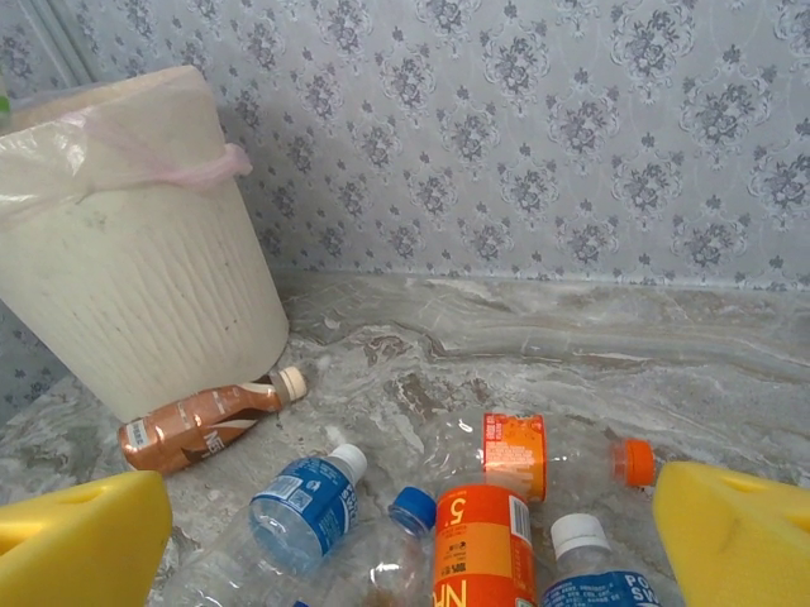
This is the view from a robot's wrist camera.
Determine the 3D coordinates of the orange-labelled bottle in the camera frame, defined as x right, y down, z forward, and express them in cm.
(4.3, 13.7, 26.6)

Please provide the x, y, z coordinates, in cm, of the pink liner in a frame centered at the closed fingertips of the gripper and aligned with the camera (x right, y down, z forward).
(-19.3, -14.7, 29.1)

